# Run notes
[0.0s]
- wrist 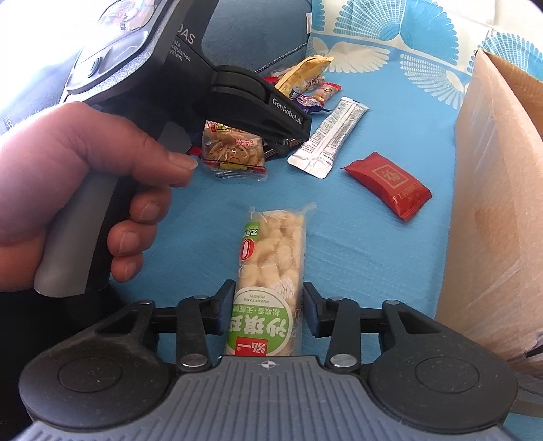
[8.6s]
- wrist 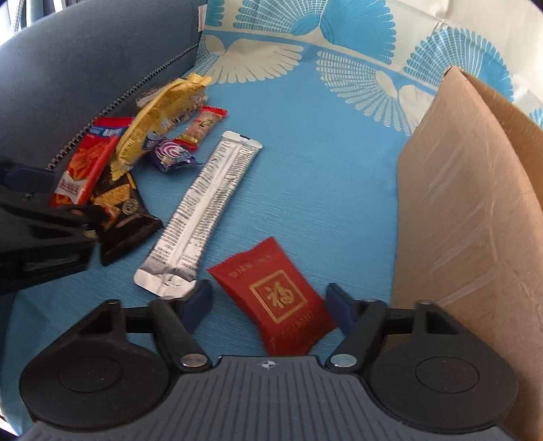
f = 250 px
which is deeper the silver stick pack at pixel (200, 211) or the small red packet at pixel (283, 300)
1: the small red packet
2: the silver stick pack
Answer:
2
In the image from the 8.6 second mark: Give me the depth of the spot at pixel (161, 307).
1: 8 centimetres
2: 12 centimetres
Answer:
1
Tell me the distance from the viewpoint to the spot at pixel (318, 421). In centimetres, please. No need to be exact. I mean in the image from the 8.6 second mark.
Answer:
4 centimetres
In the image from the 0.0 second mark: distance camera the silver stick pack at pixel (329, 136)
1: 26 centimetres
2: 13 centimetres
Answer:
1
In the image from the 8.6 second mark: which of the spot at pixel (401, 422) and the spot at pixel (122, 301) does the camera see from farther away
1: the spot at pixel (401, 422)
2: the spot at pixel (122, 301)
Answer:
2
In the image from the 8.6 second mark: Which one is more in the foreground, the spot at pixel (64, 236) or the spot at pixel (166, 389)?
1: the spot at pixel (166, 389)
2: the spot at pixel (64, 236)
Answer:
1
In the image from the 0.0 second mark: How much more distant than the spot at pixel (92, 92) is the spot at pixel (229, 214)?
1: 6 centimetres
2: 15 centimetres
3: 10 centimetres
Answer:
2
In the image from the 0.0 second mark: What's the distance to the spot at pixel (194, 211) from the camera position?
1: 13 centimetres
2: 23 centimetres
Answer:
2
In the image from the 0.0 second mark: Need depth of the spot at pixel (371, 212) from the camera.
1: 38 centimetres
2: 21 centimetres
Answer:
2
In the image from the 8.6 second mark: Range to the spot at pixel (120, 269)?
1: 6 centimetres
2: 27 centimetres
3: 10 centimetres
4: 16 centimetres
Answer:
4
